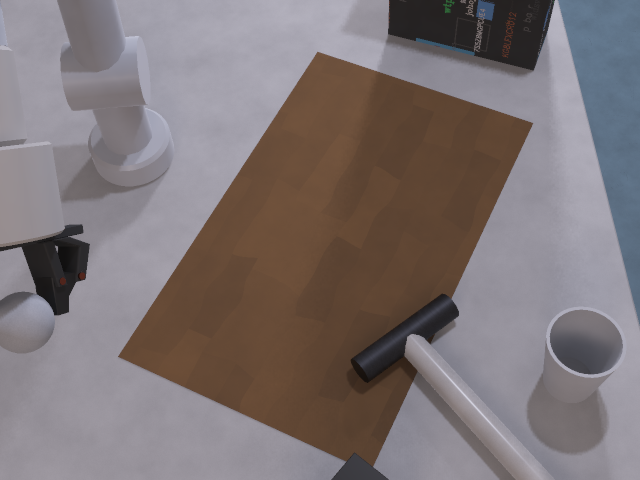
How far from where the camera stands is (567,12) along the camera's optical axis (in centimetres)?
213.4

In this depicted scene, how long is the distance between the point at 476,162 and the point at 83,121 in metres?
0.441

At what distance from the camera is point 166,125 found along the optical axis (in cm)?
98.7

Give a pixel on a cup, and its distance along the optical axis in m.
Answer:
(581,352), 0.842 m

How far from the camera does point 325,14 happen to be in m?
1.113

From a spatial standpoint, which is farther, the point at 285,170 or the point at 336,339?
the point at 285,170

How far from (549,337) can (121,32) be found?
0.478 metres

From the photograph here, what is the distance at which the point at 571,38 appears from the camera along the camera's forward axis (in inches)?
82.28

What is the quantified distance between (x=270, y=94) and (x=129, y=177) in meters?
0.193

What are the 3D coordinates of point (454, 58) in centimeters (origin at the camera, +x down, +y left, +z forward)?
(-21.1, -15.6, 106.6)

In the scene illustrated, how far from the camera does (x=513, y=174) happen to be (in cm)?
97.4

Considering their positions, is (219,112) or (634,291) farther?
(634,291)

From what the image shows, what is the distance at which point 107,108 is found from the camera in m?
0.902

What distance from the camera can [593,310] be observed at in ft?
2.610

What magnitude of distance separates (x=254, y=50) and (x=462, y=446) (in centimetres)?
52.9

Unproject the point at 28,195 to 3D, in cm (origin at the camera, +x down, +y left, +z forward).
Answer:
(-2.5, 16.3, 51.4)

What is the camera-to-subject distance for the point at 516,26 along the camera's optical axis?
100.6 centimetres
